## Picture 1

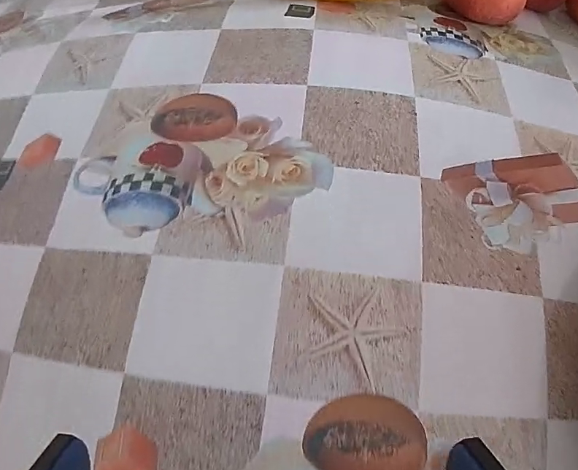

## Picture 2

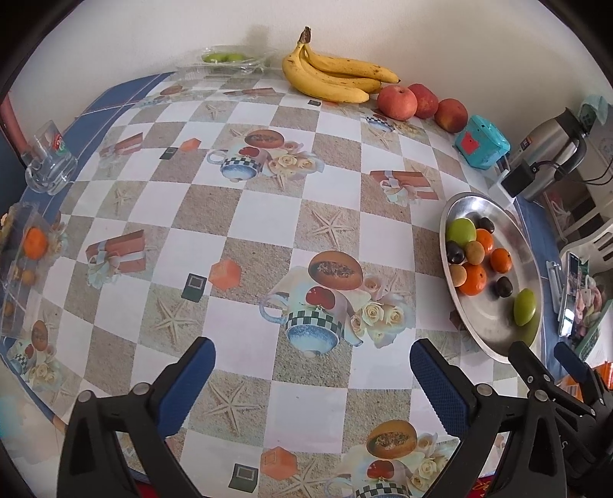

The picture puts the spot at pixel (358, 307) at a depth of 21 cm.
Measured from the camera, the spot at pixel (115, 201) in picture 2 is 21 cm away.
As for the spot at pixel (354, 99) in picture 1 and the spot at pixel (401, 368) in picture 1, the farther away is the spot at pixel (354, 99) in picture 1.
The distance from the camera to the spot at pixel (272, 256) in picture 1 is 21 cm.
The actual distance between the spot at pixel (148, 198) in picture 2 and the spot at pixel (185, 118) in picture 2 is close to 16 cm.
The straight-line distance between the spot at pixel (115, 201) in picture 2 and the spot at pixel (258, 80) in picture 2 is 35 cm.
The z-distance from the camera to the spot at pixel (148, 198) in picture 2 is 22 cm.
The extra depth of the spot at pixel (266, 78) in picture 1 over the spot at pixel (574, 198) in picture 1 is 4 cm.
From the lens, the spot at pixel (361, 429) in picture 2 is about 17 cm away.
